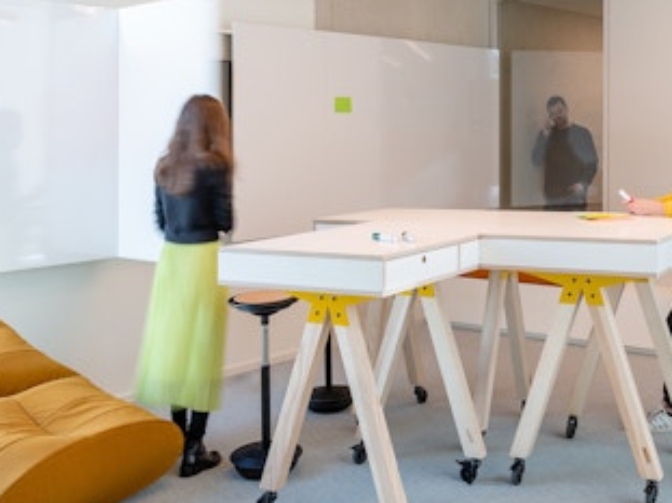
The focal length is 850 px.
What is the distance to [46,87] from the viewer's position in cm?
454

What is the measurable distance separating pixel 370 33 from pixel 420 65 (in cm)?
45

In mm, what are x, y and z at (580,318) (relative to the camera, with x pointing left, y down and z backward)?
(-1673, 460, -5727)

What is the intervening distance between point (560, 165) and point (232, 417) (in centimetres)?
355

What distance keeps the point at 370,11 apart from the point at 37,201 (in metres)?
2.88

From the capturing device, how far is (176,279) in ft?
12.5

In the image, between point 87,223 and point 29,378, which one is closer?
point 29,378

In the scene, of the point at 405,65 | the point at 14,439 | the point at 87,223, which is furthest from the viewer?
the point at 405,65

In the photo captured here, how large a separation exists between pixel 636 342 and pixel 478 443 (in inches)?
93.2

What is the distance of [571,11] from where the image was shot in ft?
21.1

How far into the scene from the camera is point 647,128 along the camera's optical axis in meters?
5.79

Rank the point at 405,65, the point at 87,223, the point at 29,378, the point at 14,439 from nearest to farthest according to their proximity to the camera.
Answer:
the point at 14,439
the point at 29,378
the point at 87,223
the point at 405,65

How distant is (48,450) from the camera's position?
10.5 ft

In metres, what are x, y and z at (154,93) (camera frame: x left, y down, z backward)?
(0.95, -0.84, -4.61)

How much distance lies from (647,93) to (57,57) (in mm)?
3836

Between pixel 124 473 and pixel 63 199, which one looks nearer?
pixel 124 473

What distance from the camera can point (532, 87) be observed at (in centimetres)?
693

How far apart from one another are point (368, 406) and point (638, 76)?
12.7 feet

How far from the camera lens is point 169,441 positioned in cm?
353

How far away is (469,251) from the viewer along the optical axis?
3.29 m

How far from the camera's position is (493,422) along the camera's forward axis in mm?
4336

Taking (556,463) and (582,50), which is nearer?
(556,463)

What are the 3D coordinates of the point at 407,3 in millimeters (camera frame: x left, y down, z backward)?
(-557, -1941, -6500)
